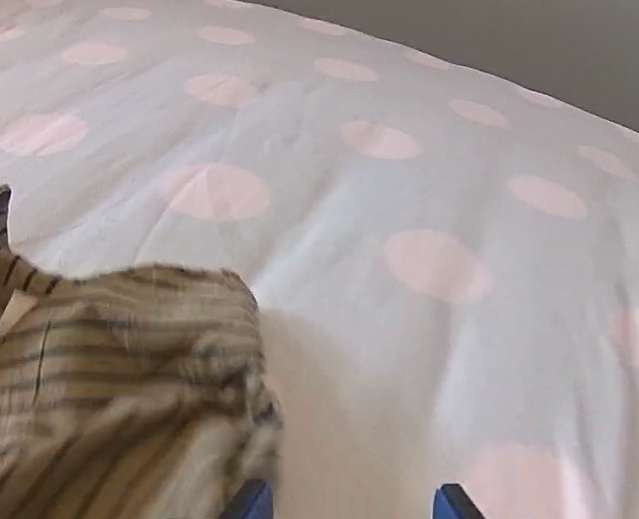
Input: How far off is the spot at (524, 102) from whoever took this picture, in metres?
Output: The depth of the spot at (524, 102) is 0.755 m.
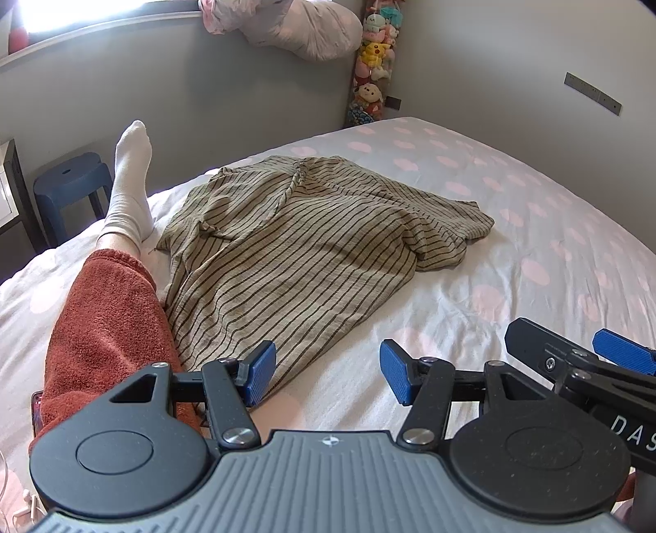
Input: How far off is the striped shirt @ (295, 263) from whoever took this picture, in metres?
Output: The depth of the striped shirt @ (295, 263) is 0.431 m.
